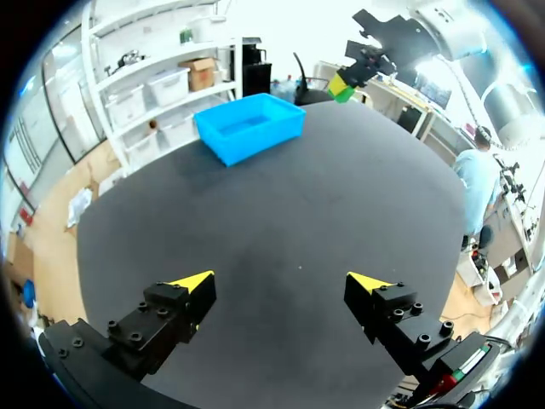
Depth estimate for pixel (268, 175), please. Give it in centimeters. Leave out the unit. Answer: 34.9
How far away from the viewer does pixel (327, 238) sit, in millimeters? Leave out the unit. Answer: 281
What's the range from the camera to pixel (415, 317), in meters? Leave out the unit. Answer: 0.054
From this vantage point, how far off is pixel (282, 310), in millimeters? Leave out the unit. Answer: 212
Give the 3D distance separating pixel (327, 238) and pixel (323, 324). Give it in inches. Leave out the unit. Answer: 5.3
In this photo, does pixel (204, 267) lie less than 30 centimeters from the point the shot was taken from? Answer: Yes
